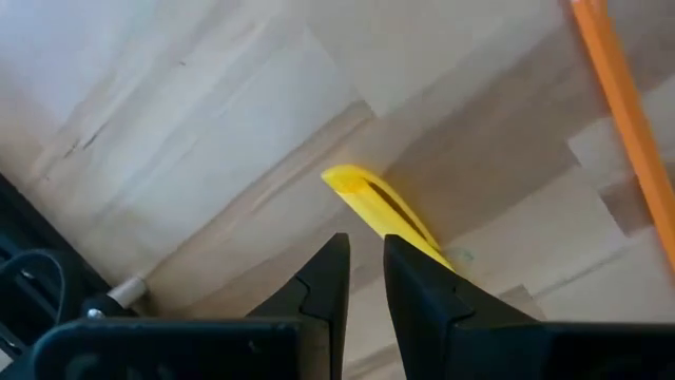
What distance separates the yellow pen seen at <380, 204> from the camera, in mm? 132
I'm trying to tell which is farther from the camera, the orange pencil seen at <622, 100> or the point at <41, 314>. point at <41, 314>
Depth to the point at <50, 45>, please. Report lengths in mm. 143
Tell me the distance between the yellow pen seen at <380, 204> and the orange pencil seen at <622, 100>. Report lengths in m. 0.084
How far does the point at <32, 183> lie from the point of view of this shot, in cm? 17.1
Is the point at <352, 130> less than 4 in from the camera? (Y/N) N.
